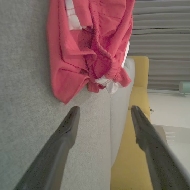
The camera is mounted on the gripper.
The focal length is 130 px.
How far back from the lens is point <34, 52>?
[a] 12.1 centimetres
[b] 24.4 centimetres
Answer:
[a] 12.1 centimetres
Any idea how far point <169, 119> is from point <189, 96>?
[a] 153.8 centimetres
[b] 334.4 centimetres
[c] 726.8 centimetres
[d] 70.8 centimetres
Answer:
[a] 153.8 centimetres
700 centimetres: is point <147, 20> farther than that from the camera?
[a] No
[b] Yes
Answer:
[a] No
Between point <11, 70> and point <42, 136>, what's closest to the camera?
[a] point <42, 136>
[b] point <11, 70>
Answer:
[b] point <11, 70>
So how far away from us is point <169, 119> in this picture?
[a] 204.1 centimetres
[b] 301.4 centimetres
[c] 445.2 centimetres
Answer:
[a] 204.1 centimetres
Find the distance between point <189, 96> and the camera.
[a] 174.9 centimetres
[b] 301.3 centimetres
[c] 519.0 centimetres
Answer:
[b] 301.3 centimetres
distance from camera to point <137, 153>?
[a] 24.5 centimetres
[b] 100.6 centimetres
[c] 49.7 centimetres
Answer:
[b] 100.6 centimetres
